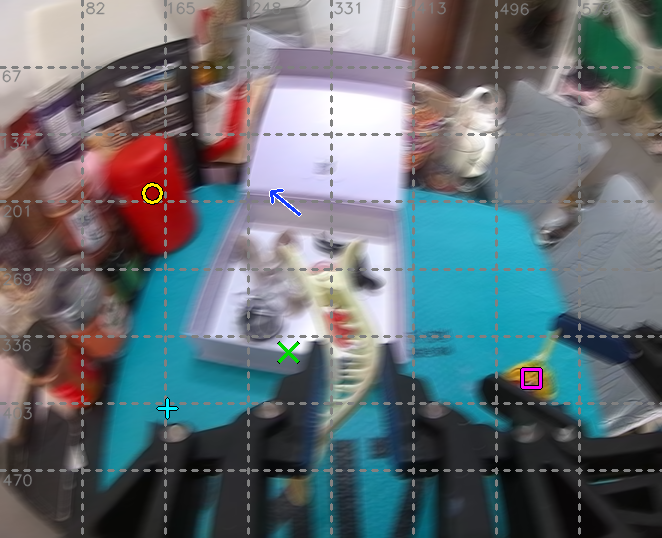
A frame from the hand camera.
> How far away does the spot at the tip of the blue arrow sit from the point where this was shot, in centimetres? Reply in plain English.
I'd say 41.1 cm.
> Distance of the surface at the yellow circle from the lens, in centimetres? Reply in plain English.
The depth is 33.4 cm.
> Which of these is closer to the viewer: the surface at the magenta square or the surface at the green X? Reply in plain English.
The surface at the magenta square is closest.
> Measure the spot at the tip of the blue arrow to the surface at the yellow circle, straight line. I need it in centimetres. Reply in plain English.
16.3 cm
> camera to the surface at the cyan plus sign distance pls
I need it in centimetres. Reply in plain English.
27.8 cm from the camera.
